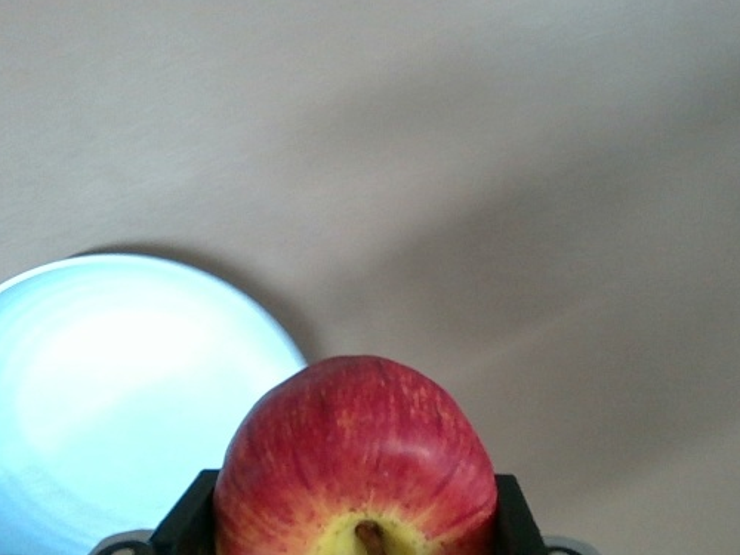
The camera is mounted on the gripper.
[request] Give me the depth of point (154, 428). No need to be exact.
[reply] About 32 cm from the camera.
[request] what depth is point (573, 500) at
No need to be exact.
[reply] I'd say 36 cm.
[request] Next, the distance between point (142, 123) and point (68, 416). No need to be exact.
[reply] It's about 16 cm.
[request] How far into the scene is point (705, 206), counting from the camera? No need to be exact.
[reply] 33 cm from the camera.
